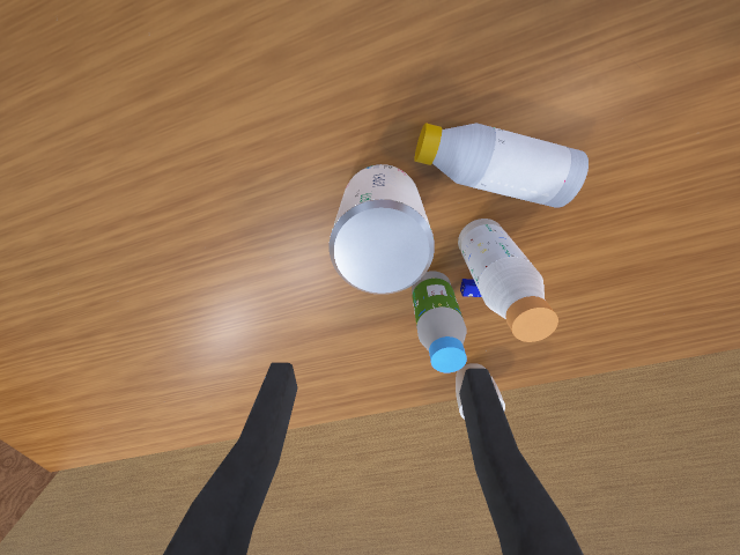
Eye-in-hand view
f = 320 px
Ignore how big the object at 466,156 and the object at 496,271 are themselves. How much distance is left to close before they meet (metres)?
0.031 m
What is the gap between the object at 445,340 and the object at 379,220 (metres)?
0.056 m
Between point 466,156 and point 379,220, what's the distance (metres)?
0.096 m
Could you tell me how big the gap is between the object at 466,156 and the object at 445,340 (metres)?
0.101 m
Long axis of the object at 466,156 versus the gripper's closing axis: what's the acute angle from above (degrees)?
13 deg
